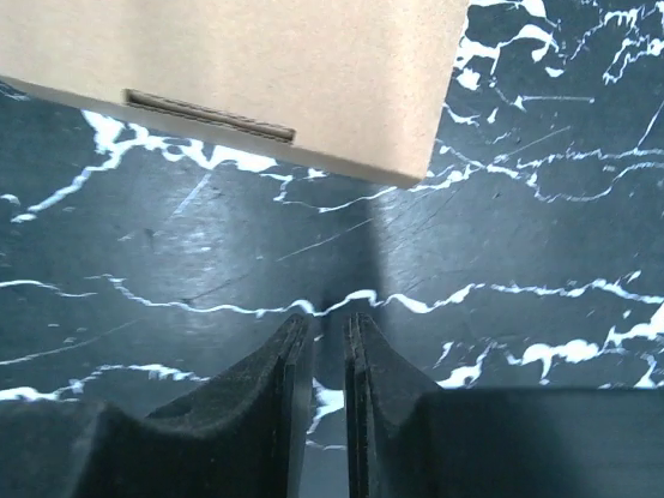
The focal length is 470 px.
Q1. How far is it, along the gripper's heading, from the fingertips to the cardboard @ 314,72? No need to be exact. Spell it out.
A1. forty-seven millimetres

